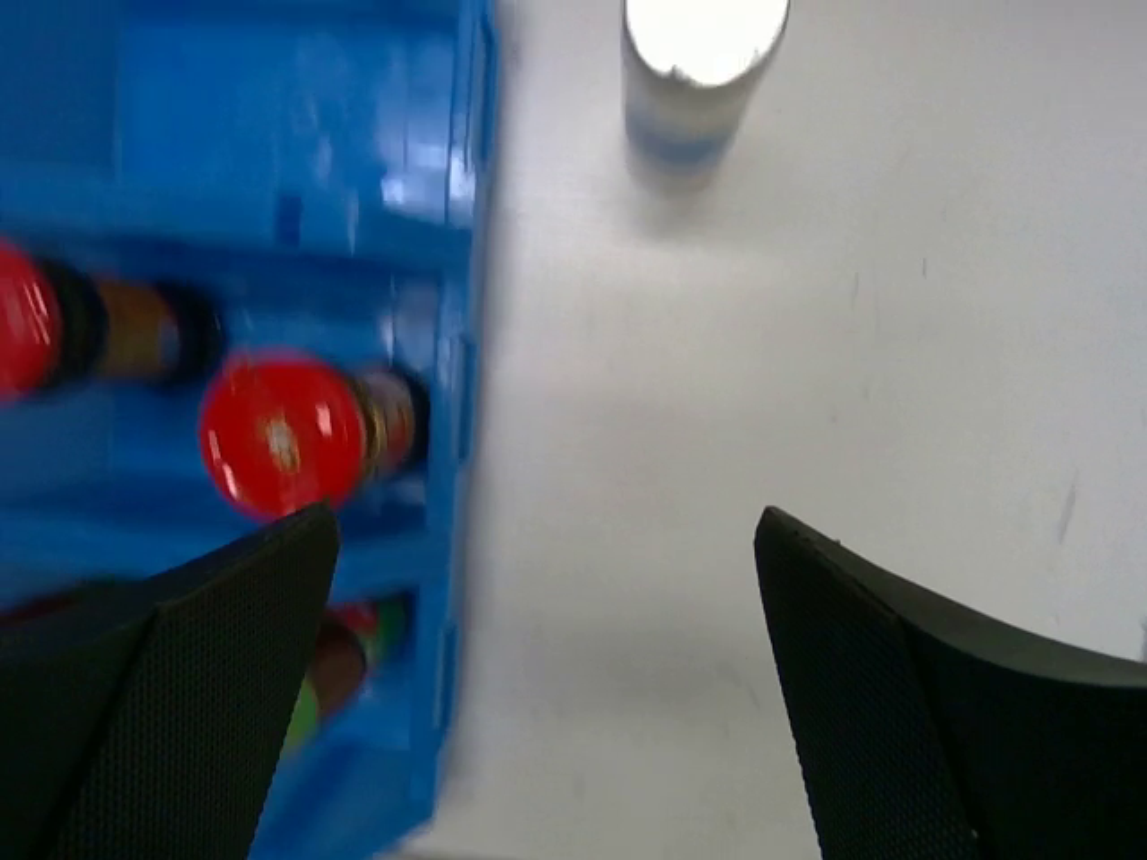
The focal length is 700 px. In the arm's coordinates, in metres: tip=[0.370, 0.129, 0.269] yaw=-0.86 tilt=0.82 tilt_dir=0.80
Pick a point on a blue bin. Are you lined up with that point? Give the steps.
Blue bin: pixel (284, 156)
Where the gripper would land, going straight down: (602, 438)
Gap right in the picture ≈ -0.186 m
Gap up in the picture ≈ 0.160 m
Picture right, in the arm's axes = (cos(yaw), sin(yaw)) = (cos(-0.86), sin(-0.86)) = (0.652, -0.758)
Picture up, in the arm's axes = (-sin(yaw), cos(yaw)) = (0.758, 0.652)
Move = gap right * picture right + gap up * picture up = -0.186 * (0.652, -0.758) + 0.160 * (0.758, 0.652) = (0.000, 0.245) m
New position = tip + move = (0.370, 0.129) + (0.000, 0.245) = (0.370, 0.374) m
Distance to move = sqrt(0.000^2 + 0.245^2) = 0.245 m
Lined up (within 0.02 m)? 0.245 >= 0.02, so no
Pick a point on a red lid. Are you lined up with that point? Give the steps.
Red lid: pixel (280, 421)
Where the gripper would land, going straight down: (602, 438)
Gap right in the picture ≈ -0.120 m
Gap up in the picture ≈ 0.014 m
Picture right, in the arm's axes = (cos(yaw), sin(yaw)) = (cos(-0.86), sin(-0.86)) = (0.652, -0.758)
Picture up, in the arm's axes = (-sin(yaw), cos(yaw)) = (0.758, 0.652)
Move = gap right * picture right + gap up * picture up = -0.120 * (0.652, -0.758) + 0.014 * (0.758, 0.652) = (-0.068, 0.100) m
New position = tip + move = (0.370, 0.129) + (-0.068, 0.100) = (0.302, 0.229) m
Distance to move = sqrt((-0.068)^2 + 0.100^2) = 0.121 m
Lined up (within 0.02 m)? 0.121 >= 0.02, so no
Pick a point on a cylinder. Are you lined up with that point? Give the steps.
Cylinder: pixel (694, 58)
Where the gripper would land, going straight down: (602, 438)
Gap right in the picture ≈ 0.037 m
Gap up in the picture ≈ 0.144 m
Picture right, in the arm's axes = (cos(yaw), sin(yaw)) = (cos(-0.86), sin(-0.86)) = (0.652, -0.758)
Picture up, in the arm's axes = (-sin(yaw), cos(yaw)) = (0.758, 0.652)
Move = gap right * picture right + gap up * picture up = 0.037 * (0.652, -0.758) + 0.144 * (0.758, 0.652) = (0.133, 0.066) m
New position = tip + move = (0.370, 0.129) + (0.133, 0.066) = (0.503, 0.195) m
Distance to move = sqrt(0.133^2 + 0.066^2) = 0.148 m
Lined up (within 0.02 m)? 0.148 >= 0.02, so no
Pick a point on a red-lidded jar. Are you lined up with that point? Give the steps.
Red-lidded jar: pixel (74, 326)
Where the gripper would land, going straight down: (602, 438)
Gap right in the picture ≈ -0.217 m
Gap up in the picture ≈ 0.051 m
Picture right, in the arm's axes = (cos(yaw), sin(yaw)) = (cos(-0.86), sin(-0.86)) = (0.652, -0.758)
Picture up, in the arm's axes = (-sin(yaw), cos(yaw)) = (0.758, 0.652)
Move = gap right * picture right + gap up * picture up = -0.217 * (0.652, -0.758) + 0.051 * (0.758, 0.652) = (-0.103, 0.198) m
New position = tip + move = (0.370, 0.129) + (-0.103, 0.198) = (0.267, 0.327) m
Distance to move = sqrt((-0.103)^2 + 0.198^2) = 0.223 m
Lined up (within 0.02 m)? 0.223 >= 0.02, so no
